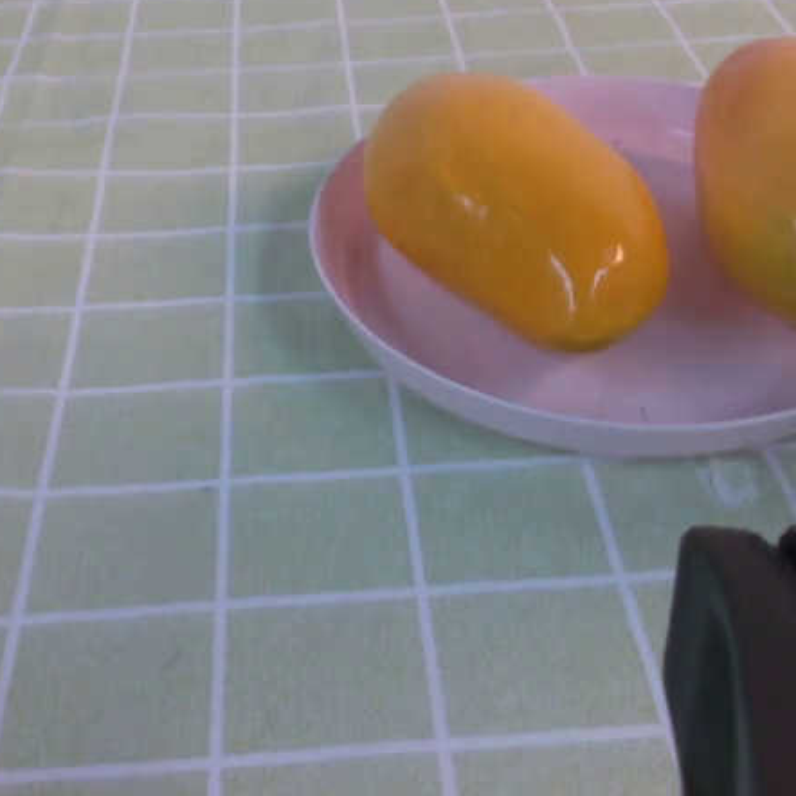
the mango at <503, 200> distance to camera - 29.8cm
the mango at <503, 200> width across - 6.4cm
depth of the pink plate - 31.6cm
